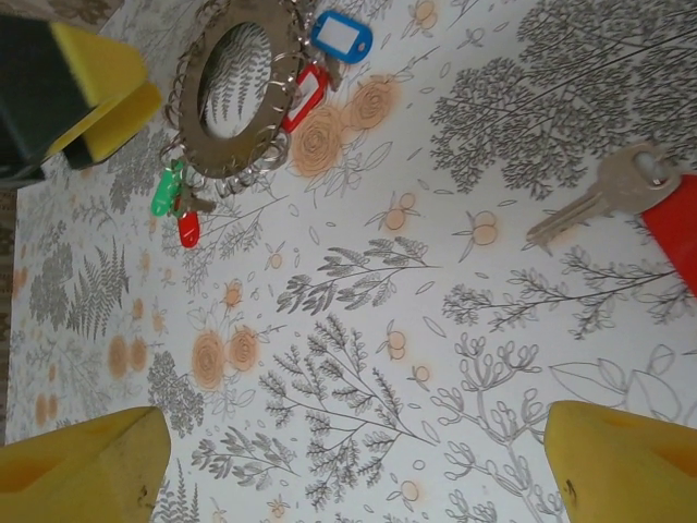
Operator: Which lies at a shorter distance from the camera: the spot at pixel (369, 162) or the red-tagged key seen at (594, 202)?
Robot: red-tagged key seen at (594, 202)
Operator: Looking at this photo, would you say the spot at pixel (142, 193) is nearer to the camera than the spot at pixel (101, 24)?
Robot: Yes
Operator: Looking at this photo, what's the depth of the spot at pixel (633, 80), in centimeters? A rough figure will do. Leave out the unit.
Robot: 16
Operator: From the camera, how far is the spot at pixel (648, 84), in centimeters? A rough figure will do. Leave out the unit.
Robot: 15
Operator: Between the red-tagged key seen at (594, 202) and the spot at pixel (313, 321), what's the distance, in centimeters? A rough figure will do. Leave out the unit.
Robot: 15
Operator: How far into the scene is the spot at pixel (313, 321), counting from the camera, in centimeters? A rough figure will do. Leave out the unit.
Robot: 24
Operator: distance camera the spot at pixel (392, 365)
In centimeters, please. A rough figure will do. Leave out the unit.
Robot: 21
